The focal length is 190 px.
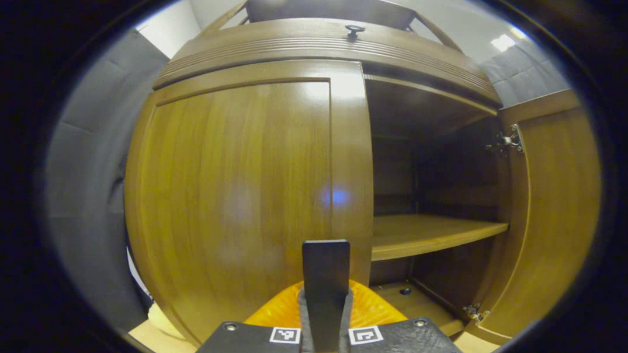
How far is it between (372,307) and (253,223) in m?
0.117

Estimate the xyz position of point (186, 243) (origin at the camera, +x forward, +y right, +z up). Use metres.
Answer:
(0.143, -0.128, -0.072)

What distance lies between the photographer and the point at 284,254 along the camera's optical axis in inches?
5.61

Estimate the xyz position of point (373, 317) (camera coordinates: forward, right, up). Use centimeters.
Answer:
(7.1, 3.2, -8.8)

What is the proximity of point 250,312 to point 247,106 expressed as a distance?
0.232 meters

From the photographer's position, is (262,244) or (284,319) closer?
(284,319)

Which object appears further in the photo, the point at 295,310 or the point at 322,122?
the point at 322,122

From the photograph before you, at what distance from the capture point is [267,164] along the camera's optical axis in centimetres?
15.4

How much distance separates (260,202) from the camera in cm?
15.0

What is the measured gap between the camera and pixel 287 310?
8.8 cm

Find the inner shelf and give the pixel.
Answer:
(427, 233)

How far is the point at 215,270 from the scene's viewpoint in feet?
0.458

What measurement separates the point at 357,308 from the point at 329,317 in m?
0.026

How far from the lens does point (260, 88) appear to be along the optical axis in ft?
0.546

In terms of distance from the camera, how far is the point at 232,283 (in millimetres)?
138

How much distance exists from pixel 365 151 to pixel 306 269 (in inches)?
4.55

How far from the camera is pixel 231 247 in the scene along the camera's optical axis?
0.144 m

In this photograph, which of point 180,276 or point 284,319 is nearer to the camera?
point 284,319
